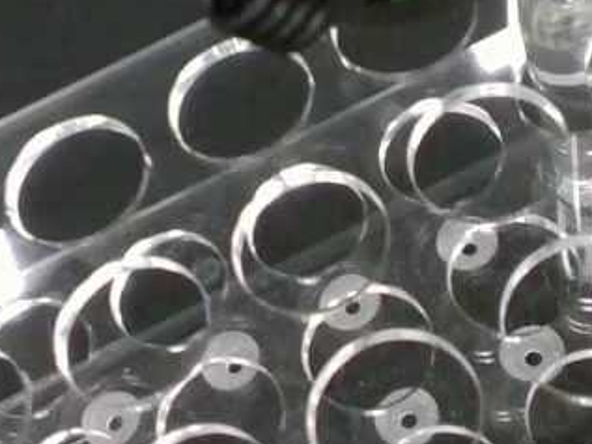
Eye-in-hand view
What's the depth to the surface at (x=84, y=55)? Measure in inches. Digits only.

10.1

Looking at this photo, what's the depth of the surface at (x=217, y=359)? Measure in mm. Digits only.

210

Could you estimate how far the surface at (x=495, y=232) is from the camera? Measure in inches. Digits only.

8.2

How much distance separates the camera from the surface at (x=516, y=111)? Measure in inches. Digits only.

8.7

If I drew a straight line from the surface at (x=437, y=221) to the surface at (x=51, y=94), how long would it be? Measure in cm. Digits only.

9.4

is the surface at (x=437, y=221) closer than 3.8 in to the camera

no

